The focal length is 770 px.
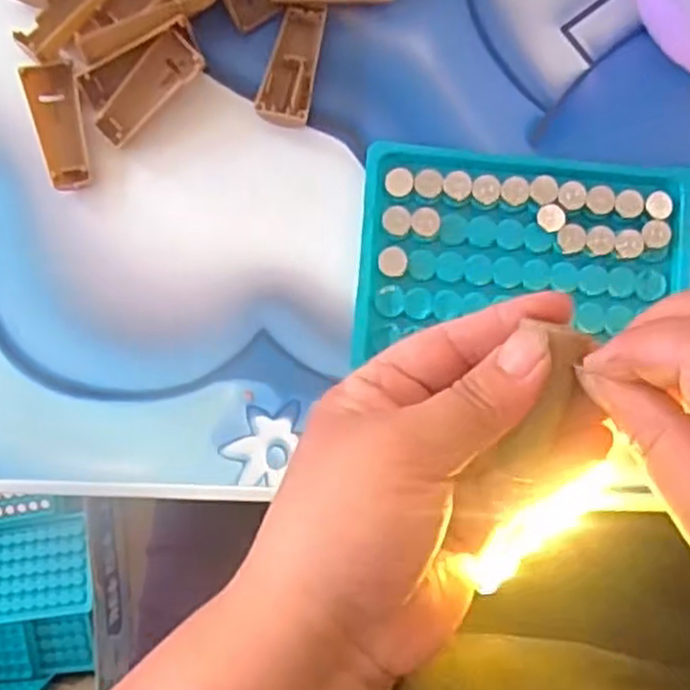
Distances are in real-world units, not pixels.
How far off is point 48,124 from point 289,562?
0.678ft

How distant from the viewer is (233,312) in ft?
1.017

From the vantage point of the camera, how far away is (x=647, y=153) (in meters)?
0.320

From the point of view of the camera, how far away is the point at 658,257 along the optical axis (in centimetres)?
31.1

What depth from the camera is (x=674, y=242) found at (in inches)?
12.27

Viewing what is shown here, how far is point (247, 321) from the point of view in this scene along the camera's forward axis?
31.0 centimetres

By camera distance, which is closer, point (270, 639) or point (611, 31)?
point (270, 639)

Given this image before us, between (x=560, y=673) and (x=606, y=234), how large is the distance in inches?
6.52

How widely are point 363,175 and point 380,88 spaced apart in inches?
1.56

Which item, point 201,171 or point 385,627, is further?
point 201,171

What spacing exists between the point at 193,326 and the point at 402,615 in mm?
147

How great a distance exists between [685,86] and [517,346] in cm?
16.4

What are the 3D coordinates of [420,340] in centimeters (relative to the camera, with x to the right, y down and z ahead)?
(2.5, -0.2, 25.7)

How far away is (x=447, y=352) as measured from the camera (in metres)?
0.252

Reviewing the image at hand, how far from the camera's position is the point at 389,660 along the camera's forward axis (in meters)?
0.218

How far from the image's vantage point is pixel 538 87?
32.1cm

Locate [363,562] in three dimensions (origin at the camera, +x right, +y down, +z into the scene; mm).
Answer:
(5, 60, 210)

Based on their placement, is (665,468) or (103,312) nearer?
(665,468)

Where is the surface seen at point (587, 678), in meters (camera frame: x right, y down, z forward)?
(0.084, 0.115, 0.264)

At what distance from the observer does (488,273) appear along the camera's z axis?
31.1cm

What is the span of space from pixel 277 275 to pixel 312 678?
0.515 feet
